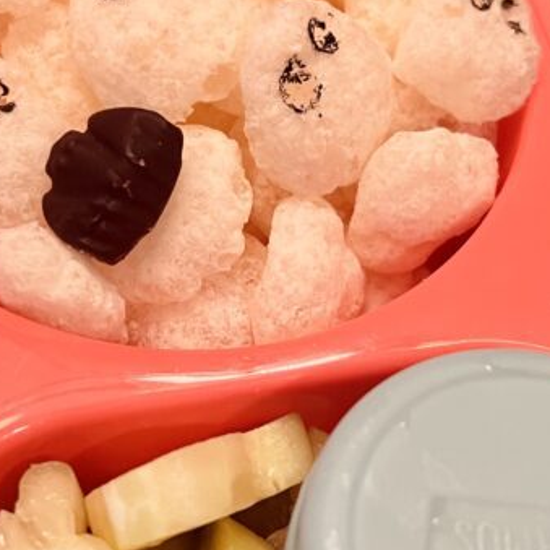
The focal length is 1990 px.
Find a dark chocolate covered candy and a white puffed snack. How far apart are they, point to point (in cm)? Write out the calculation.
Dark chocolate covered candy: at (112, 180), depth ≈ 25.5 cm
White puffed snack: at (313, 96), depth ≈ 26.3 cm
Gap in the image plane ≈ 2.8 cm
Depth gap = 26.3 − 25.5 = 0.8 cm
Distance = √(gap in the image plane² + depth gap²) = √(2.8² + 0.8²) = 2.9 cm
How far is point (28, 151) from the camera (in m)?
0.264
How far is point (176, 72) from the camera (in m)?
0.267
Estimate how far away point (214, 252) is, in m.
0.264
